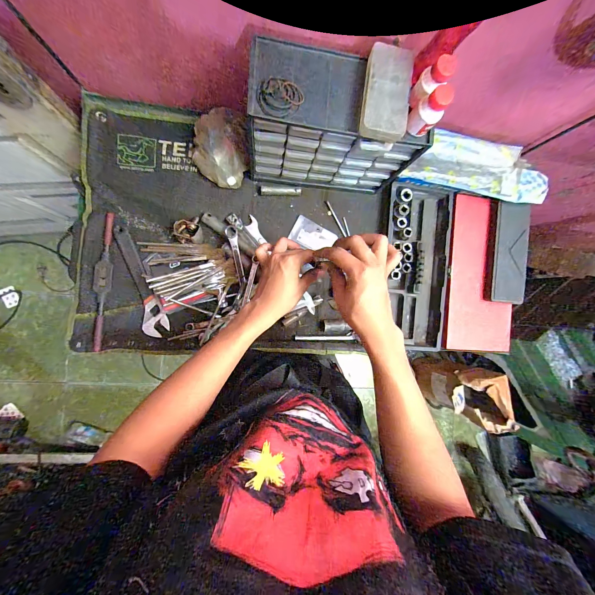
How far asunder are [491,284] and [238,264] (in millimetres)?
591

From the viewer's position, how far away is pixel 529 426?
1.162 meters

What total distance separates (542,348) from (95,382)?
1819 mm

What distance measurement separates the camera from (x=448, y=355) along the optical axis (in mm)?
1340

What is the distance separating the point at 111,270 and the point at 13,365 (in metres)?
1.128

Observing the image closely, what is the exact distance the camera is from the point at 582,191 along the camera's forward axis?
2.553ft

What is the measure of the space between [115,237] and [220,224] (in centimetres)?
20.6

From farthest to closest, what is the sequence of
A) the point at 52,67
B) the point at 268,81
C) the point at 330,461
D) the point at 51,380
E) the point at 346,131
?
the point at 51,380, the point at 52,67, the point at 346,131, the point at 268,81, the point at 330,461

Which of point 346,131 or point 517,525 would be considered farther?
point 517,525

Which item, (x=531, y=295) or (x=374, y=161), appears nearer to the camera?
(x=374, y=161)

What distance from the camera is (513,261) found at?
626 mm

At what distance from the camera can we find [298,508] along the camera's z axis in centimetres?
22.6

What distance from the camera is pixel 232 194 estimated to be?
0.573m

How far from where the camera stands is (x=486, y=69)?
560mm

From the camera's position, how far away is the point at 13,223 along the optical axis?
3.525 feet

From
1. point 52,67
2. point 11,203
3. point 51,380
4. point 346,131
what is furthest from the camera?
point 51,380

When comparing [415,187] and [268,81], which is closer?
[268,81]

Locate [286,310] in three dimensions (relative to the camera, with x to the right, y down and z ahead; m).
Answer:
(-0.018, 0.020, 0.423)

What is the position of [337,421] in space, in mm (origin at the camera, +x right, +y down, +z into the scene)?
(54, 167, 358)

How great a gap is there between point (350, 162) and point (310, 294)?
0.280m

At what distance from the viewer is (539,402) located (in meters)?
1.048

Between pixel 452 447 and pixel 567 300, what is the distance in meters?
0.941

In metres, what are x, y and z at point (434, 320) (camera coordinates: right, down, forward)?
(0.334, 0.056, 0.646)
